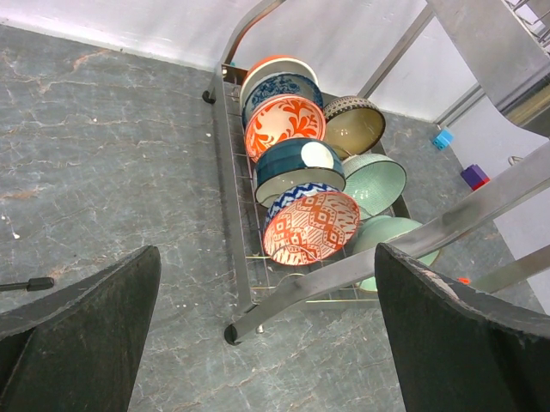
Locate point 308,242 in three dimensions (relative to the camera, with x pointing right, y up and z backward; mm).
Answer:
(42, -47, -475)

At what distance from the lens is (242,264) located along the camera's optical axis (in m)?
0.422

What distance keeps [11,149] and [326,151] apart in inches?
14.10

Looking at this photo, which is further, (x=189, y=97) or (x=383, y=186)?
(x=189, y=97)

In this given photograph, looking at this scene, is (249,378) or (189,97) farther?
(189,97)

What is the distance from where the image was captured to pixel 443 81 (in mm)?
855

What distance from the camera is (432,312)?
95mm

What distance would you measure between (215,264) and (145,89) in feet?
0.960

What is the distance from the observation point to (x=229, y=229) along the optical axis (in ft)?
1.609

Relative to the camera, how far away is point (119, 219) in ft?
1.404

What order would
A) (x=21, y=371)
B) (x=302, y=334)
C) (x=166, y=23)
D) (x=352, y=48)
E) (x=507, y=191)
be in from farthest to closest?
(x=352, y=48)
(x=166, y=23)
(x=302, y=334)
(x=507, y=191)
(x=21, y=371)

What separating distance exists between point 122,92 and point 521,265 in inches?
21.66

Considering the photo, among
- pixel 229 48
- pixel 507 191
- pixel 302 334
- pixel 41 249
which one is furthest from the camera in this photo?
pixel 229 48

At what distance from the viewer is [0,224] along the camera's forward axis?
36.8 cm

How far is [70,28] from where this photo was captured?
54.8cm

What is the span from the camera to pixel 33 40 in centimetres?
50.7

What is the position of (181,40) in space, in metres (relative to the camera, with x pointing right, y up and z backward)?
(-0.157, 0.277, -0.619)

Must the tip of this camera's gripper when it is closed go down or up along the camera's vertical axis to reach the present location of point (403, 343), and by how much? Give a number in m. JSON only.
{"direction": "down", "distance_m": 0.024}

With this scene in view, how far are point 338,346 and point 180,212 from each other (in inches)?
10.36

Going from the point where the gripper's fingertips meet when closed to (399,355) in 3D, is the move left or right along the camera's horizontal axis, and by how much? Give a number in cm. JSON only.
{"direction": "right", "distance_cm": 4.4}

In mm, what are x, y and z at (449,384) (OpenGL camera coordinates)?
(41, -42, -87)

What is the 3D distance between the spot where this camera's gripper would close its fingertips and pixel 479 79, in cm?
15.2

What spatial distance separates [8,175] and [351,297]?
0.446 meters

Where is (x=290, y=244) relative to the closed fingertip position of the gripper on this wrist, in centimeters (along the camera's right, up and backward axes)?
(2.2, -2.9, -31.8)

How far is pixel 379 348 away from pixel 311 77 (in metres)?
0.383

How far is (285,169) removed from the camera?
413 millimetres

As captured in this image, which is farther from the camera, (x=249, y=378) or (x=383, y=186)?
(x=383, y=186)
